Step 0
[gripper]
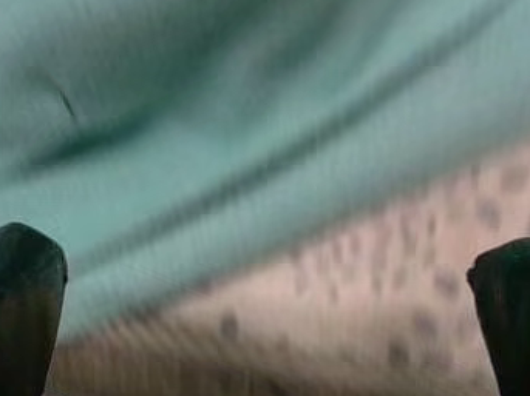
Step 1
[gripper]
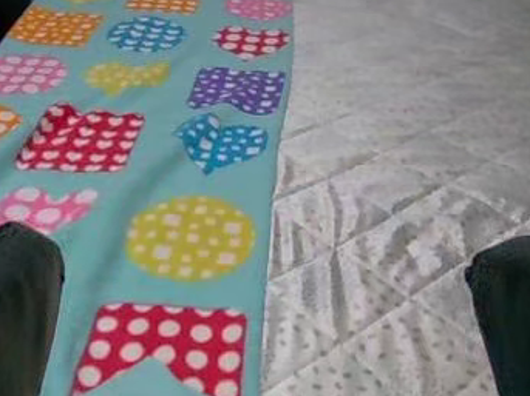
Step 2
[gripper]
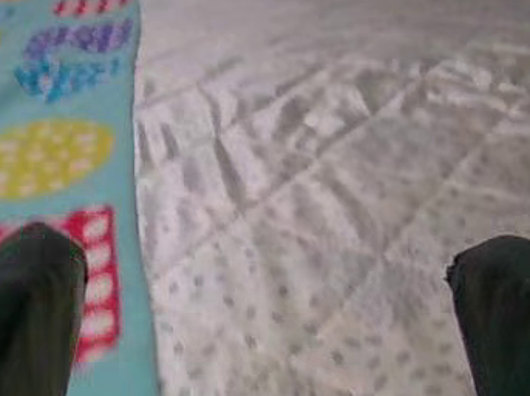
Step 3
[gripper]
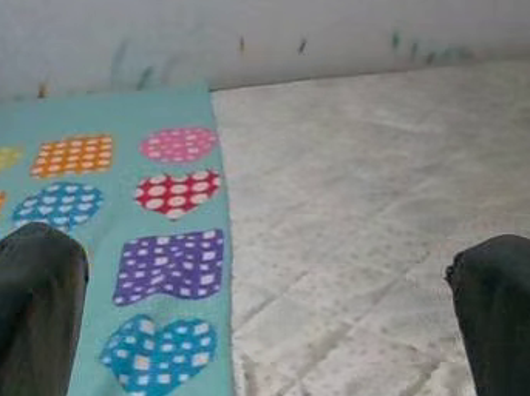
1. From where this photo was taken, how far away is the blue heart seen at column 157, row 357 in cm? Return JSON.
{"answer_cm": 63.1}
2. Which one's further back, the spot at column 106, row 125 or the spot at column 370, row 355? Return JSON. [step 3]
{"answer": "spot at column 106, row 125"}
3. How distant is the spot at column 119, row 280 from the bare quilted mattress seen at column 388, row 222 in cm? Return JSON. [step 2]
{"answer_cm": 17.4}
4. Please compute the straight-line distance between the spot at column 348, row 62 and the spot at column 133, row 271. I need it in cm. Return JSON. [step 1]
{"answer_cm": 60.2}
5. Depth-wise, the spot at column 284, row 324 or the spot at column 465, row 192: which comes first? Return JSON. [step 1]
{"answer": "spot at column 284, row 324"}
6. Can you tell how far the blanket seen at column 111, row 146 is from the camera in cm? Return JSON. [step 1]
{"answer_cm": 78.5}
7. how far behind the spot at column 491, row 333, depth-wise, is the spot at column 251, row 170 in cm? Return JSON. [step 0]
{"answer_cm": 6.7}
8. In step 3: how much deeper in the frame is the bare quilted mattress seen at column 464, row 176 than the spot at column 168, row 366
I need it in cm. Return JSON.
{"answer_cm": 30.4}
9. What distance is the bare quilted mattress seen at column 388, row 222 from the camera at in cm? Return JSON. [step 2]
{"answer_cm": 40.8}
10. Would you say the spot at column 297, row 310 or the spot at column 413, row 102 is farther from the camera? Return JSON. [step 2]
{"answer": "spot at column 413, row 102"}
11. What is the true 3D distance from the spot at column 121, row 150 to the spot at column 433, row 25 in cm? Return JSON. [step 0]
{"answer_cm": 8.6}
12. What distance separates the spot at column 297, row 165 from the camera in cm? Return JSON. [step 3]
{"answer_cm": 98.4}
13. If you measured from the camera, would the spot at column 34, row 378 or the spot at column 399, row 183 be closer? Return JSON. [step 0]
{"answer": "spot at column 34, row 378"}
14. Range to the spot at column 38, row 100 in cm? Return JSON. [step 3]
{"answer_cm": 125.7}
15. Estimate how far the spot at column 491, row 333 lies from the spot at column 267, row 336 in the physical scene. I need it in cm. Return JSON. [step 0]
{"answer_cm": 8.7}
